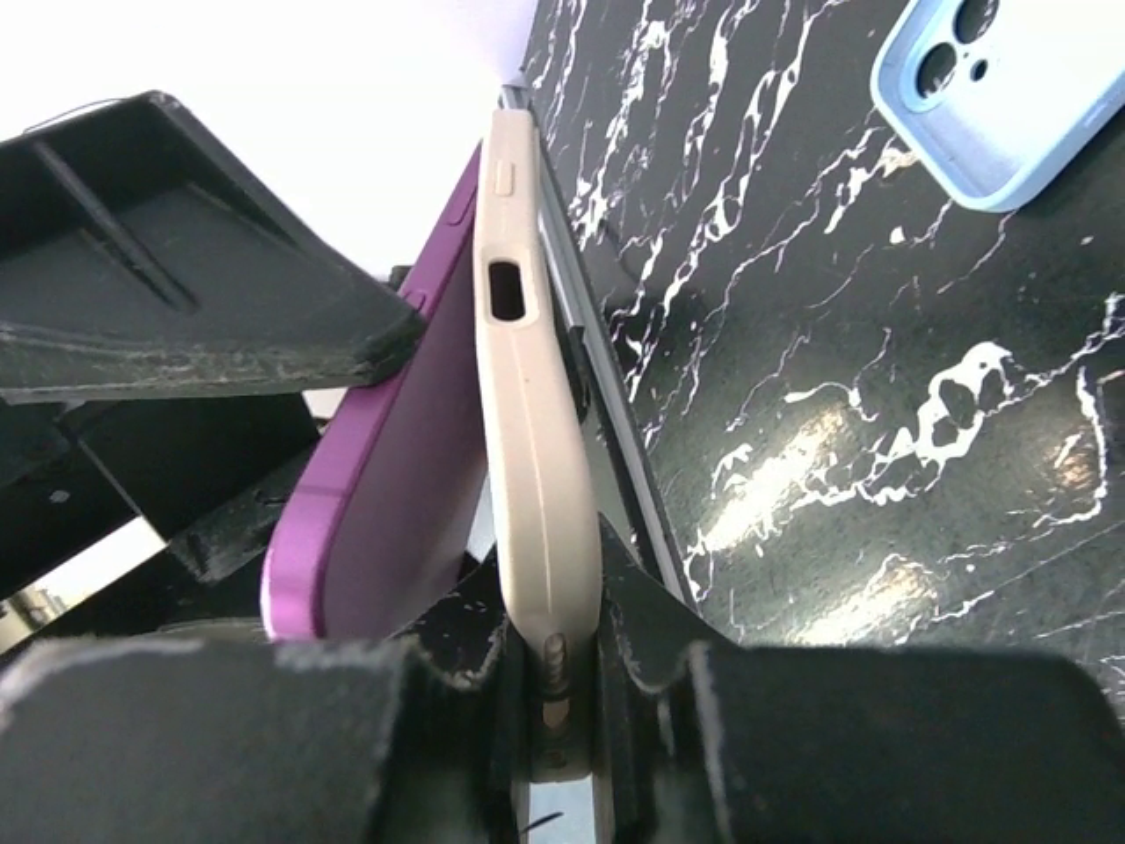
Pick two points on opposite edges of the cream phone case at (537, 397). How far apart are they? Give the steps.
Actual span ≈ 1.1 cm
Endpoints: (482, 404), (569, 394)
Apparent span = √((569 − 482)² + (404 − 394)²) = 88 px
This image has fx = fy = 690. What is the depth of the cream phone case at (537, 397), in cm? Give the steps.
Depth = focal length × actual span / apparent span = 690 × 1.1 / 88 = 8.6 cm
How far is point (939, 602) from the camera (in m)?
0.217
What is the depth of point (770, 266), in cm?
29.7
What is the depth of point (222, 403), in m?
0.174
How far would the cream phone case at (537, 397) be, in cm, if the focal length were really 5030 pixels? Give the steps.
Depth = focal length × actual span / apparent span = 5030 × 1.1 / 88 = 62.9 cm
